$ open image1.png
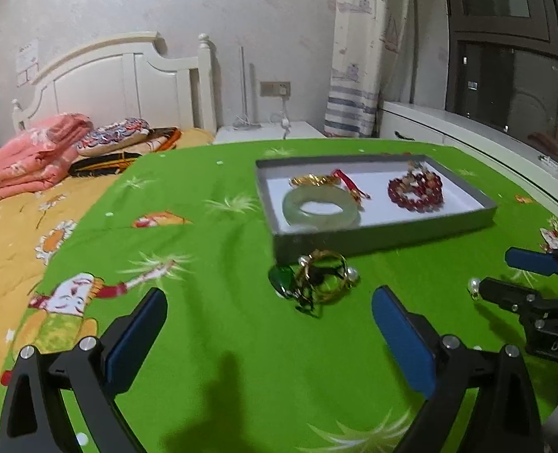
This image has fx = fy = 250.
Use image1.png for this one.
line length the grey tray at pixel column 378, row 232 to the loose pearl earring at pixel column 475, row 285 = 4.2 in
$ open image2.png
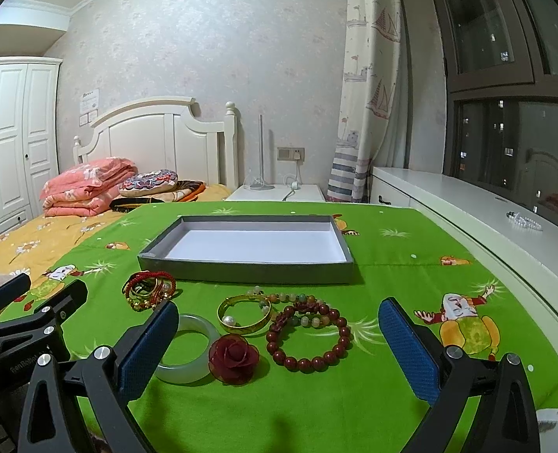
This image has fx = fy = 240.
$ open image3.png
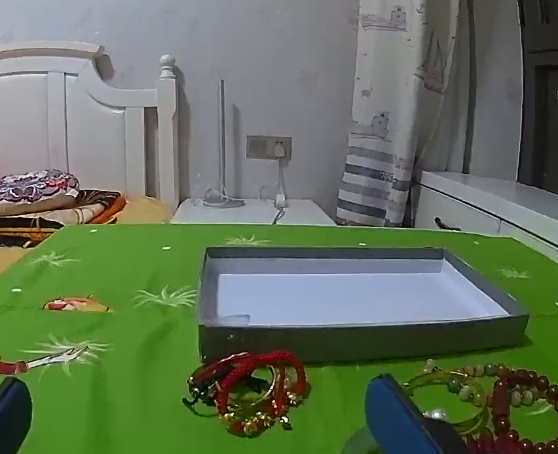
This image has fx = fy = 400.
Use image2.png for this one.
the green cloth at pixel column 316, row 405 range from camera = 5.8 in
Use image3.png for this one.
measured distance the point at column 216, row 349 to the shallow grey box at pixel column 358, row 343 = 4.1 in
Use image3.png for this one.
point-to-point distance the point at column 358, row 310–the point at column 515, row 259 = 14.2 in
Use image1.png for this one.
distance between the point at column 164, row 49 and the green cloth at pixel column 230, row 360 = 60.6 in
